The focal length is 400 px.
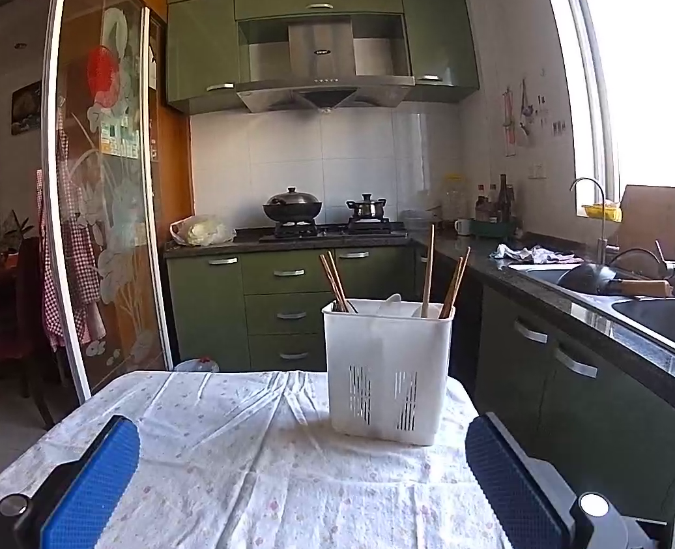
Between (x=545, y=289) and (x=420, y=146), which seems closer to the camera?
(x=545, y=289)

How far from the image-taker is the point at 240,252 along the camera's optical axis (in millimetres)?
1930

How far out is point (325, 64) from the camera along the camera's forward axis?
6.557 ft

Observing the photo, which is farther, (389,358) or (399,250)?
(399,250)

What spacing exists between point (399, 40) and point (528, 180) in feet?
3.548

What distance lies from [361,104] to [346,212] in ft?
2.230

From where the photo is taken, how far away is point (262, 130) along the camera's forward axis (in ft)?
7.682

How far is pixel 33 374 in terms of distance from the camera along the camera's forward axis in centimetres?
148.5

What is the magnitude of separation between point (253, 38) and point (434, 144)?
4.261 ft

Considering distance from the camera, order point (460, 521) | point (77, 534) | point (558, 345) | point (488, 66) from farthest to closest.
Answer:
point (488, 66) → point (558, 345) → point (460, 521) → point (77, 534)

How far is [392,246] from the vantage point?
76.70 inches

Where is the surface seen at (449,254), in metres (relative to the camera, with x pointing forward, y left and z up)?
(1.416, -0.407, 0.076)

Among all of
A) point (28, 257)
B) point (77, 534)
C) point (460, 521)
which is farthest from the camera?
point (28, 257)

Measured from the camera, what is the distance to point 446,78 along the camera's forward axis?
1969 mm

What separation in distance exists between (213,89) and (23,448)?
6.777ft

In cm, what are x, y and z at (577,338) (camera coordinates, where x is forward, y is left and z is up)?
(60.1, -42.0, -10.0)

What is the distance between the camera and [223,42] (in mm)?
1885

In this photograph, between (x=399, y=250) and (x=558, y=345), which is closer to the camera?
(x=558, y=345)

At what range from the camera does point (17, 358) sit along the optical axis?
1.414 metres

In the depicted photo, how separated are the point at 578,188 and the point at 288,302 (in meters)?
1.446

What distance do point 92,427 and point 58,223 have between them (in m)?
0.870

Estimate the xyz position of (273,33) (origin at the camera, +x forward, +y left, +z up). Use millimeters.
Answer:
(2093, 345, 1464)

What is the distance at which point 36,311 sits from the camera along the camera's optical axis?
4.755ft
